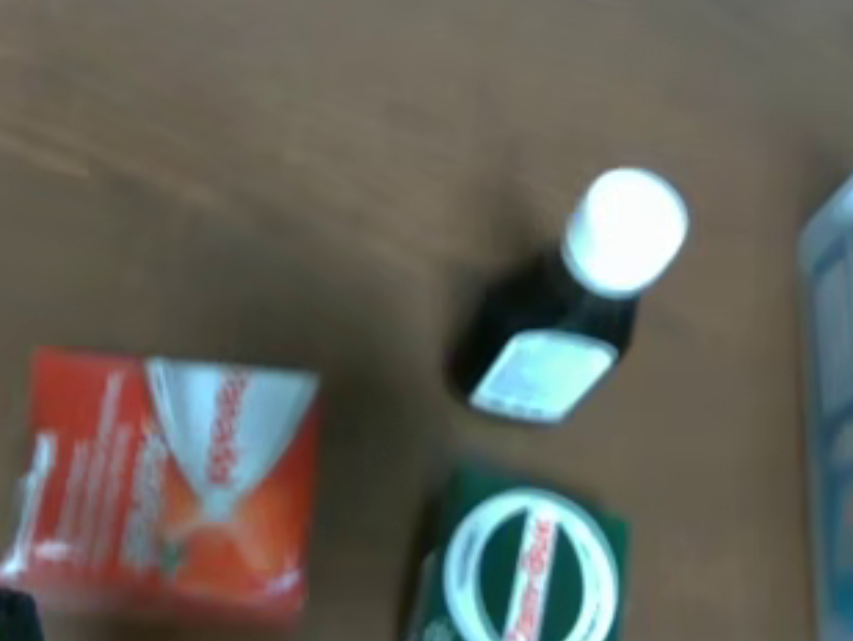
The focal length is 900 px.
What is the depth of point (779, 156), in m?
0.449
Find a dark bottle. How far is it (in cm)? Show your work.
Location: (547, 335)
Edge pixels: (533, 259), (626, 350)
Span in pixels = √((626 − 533)² + (350 − 259)²) = 130 px
Real span ≈ 4.2 cm
Distance = focal length × real span / span in pixels = 900 × 4.2 / 130 = 29.1 cm
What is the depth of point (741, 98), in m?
0.463
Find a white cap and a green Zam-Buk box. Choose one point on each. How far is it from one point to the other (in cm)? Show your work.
White cap: pixel (628, 219), depth ≈ 24.9 cm
Green Zam-Buk box: pixel (512, 631), depth ≈ 26.9 cm
Offset in the image plane ≈ 12.5 cm
Depth offset = 26.9 − 24.9 = 2.0 cm
Distance = √(offset in the image plane² + depth offset²) = √(12.5² + 2.0²) = 12.7 cm
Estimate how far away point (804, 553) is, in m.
0.340
